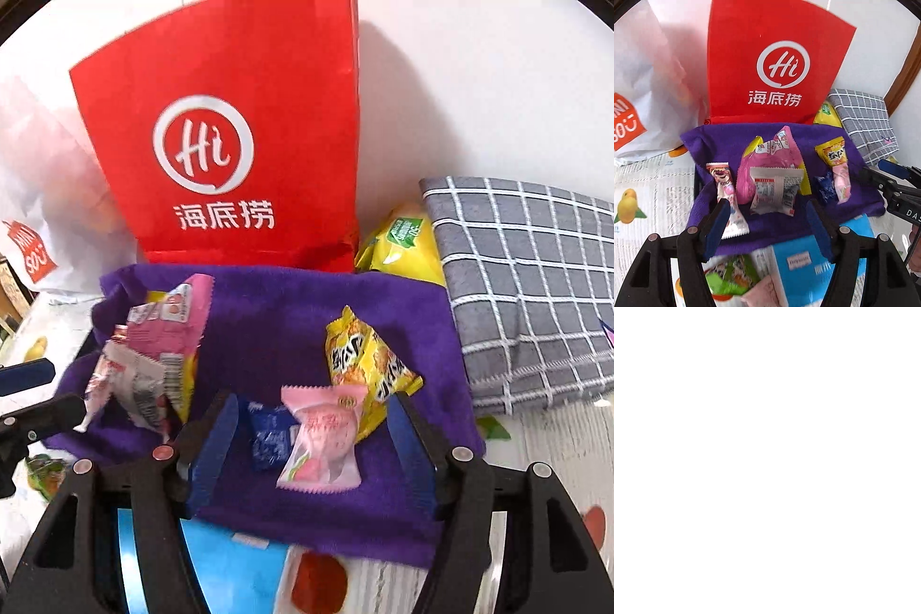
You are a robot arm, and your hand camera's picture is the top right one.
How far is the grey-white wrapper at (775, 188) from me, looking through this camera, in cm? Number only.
17.3
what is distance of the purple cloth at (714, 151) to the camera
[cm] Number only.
24.4
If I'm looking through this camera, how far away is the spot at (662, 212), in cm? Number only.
16.6
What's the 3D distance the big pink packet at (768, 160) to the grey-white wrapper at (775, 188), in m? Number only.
0.036
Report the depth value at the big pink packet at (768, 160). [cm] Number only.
18.6
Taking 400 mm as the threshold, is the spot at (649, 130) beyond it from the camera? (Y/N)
N.
